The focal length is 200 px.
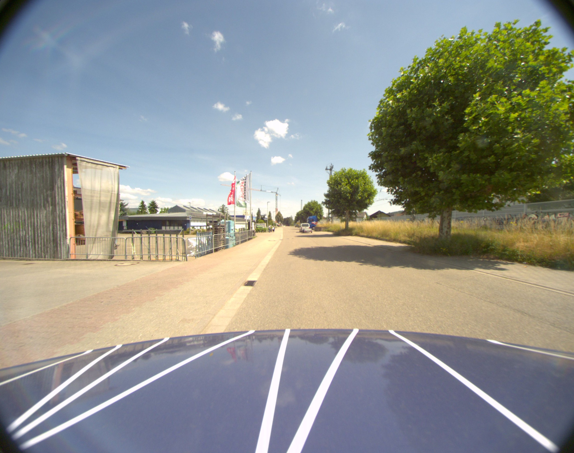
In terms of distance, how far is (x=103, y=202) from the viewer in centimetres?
1045

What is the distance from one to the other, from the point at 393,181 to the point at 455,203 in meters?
3.19

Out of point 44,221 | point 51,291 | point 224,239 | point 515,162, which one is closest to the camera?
point 51,291

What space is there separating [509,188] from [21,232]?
20.2 m

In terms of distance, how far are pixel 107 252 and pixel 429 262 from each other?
14666 mm

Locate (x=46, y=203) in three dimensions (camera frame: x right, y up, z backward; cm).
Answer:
(-1133, 118, -944)

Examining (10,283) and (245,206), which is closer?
(10,283)

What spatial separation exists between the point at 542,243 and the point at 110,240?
59.7ft

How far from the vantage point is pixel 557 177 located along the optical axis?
6059 millimetres

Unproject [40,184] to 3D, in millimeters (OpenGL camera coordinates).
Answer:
(-11665, 2076, -9481)

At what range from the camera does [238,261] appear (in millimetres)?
9417

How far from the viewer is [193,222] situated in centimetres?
4575

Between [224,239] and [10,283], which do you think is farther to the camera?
[224,239]

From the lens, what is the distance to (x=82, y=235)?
9906mm

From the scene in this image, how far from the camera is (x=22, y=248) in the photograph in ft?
32.1

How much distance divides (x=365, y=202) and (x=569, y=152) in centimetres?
1900

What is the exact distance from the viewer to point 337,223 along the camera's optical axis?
138 feet

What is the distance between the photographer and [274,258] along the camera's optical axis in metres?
10.4

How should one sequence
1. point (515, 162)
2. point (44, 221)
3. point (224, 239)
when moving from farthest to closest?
point (224, 239), point (44, 221), point (515, 162)

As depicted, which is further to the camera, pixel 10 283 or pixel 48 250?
pixel 48 250

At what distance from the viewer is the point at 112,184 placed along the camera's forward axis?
11.0 m

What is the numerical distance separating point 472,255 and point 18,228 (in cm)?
2097

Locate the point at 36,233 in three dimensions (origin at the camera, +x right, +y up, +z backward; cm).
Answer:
(-1196, -24, -958)
